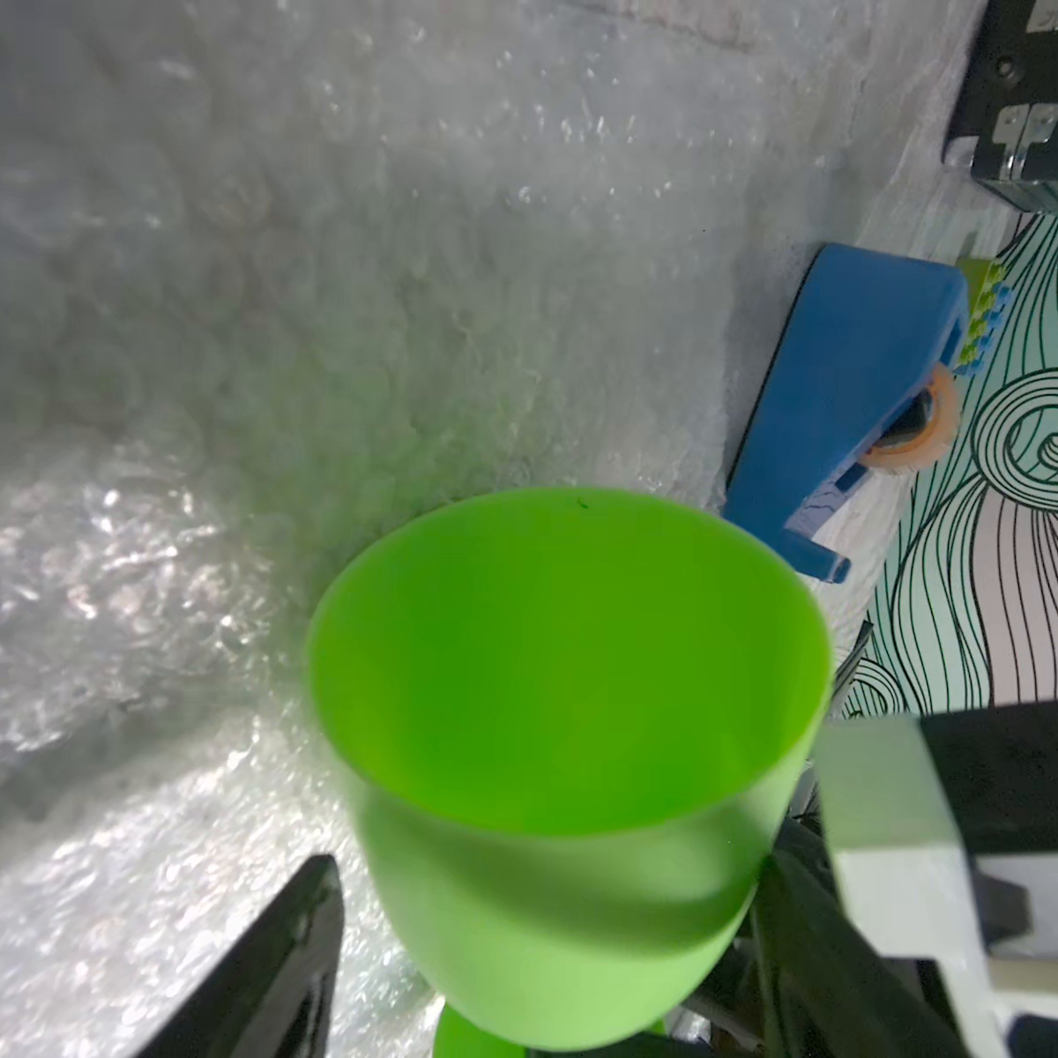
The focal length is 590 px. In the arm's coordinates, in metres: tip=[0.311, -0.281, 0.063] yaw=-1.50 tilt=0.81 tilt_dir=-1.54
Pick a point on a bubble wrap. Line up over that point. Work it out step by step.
Bubble wrap: pixel (72, 477)
Going straight down, the gripper lands at: (361, 702)
Error right in the picture ≈ -0.033 m
Error up in the picture ≈ 0.059 m
Picture right, in the arm's axes = (cos(yaw), sin(yaw)) = (cos(-1.50), sin(-1.50)) = (0.071, -0.997)
Picture up, in the arm's axes = (-sin(yaw), cos(yaw)) = (0.997, 0.071)
Move = error right × picture right + error up × picture up = -0.033 × (0.071, -0.997) + 0.059 × (0.997, 0.071) = (0.056, 0.037) m
Goal = tip + move = (0.311, -0.281) + (0.056, 0.037) = (0.367, -0.244) m
Distance to move = √(0.056² + 0.037²) = 0.067 m
Lined up before the move (within 0.02 m)? 0.067 ≥ 0.02, so no
